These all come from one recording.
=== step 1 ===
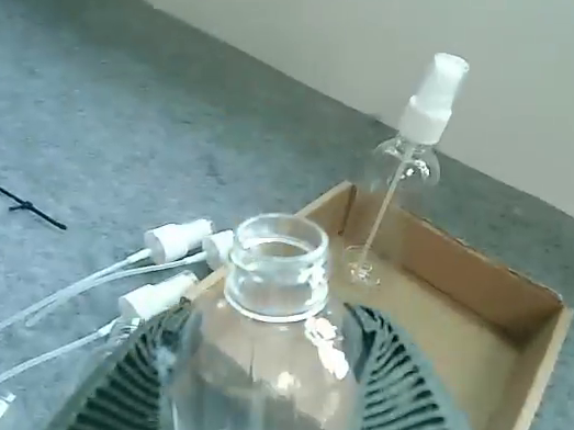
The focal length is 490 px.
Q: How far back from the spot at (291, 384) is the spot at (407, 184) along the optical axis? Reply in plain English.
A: The distance from the camera to the spot at (407, 184) exceeds that to the spot at (291, 384) by 0.168 metres.
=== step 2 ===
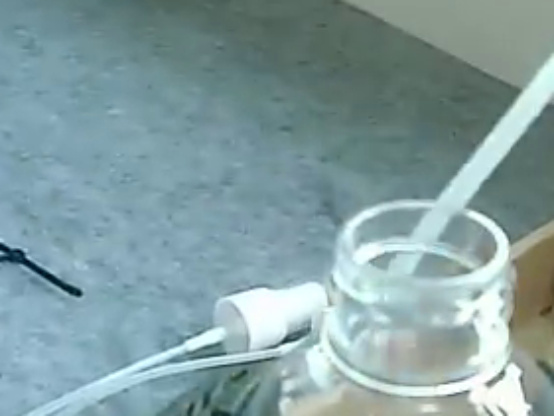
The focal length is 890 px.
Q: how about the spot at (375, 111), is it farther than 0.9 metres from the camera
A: no
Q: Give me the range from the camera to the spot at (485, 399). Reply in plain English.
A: From where the picture was taken, the spot at (485, 399) is about 0.097 metres away.
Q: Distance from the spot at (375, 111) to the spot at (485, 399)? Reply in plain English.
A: The estimated distance from the spot at (375, 111) to the spot at (485, 399) is 0.395 metres.
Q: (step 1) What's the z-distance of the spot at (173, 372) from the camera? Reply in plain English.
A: The distance from the camera to the spot at (173, 372) is 0.098 metres.
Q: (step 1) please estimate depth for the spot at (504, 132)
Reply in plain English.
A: Seen from the camera, the spot at (504, 132) lies at a depth of 0.420 metres.
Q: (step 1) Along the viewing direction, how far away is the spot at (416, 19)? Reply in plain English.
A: The distance from the camera to the spot at (416, 19) is 0.427 metres.
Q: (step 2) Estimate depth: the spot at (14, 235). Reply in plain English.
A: Looking through the camera, the spot at (14, 235) is about 0.371 metres away.
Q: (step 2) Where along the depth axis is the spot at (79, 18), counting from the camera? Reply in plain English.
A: Measured from the camera, the spot at (79, 18) is 0.543 metres away.
